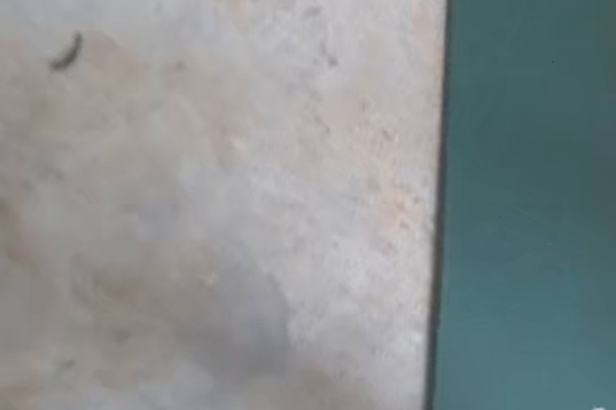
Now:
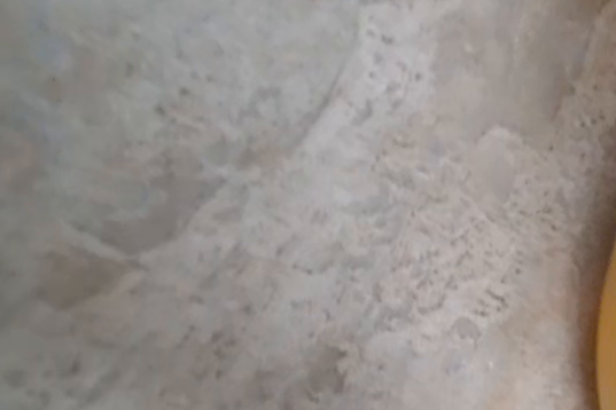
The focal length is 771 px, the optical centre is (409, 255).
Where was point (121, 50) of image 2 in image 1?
out of view
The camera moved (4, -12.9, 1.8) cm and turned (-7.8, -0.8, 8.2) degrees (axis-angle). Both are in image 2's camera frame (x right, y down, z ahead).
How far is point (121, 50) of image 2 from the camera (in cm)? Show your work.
Match in image 1: out of view, so can't triangulate
Estimated depth: about 7.7 cm
